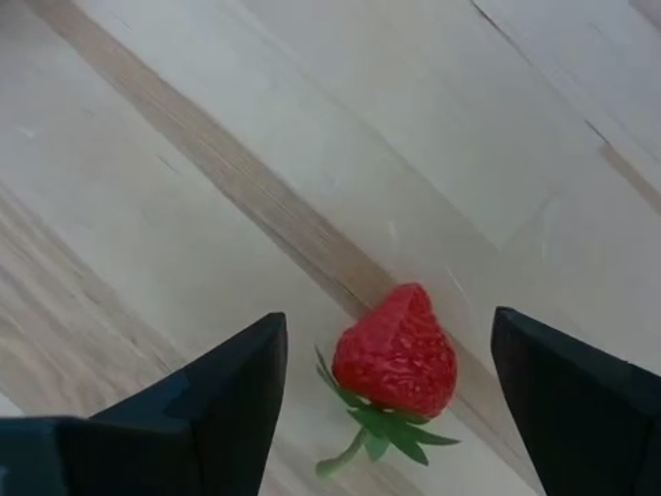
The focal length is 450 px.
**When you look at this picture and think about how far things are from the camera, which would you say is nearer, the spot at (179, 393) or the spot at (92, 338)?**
spot at (179, 393)

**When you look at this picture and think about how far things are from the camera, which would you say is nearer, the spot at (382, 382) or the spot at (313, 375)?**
spot at (382, 382)

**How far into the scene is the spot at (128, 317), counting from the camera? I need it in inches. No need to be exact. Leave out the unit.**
5

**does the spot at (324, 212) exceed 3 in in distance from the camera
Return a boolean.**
True

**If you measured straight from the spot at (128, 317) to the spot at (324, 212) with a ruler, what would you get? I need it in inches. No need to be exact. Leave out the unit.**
3

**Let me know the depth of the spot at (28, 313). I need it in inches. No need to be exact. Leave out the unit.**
5

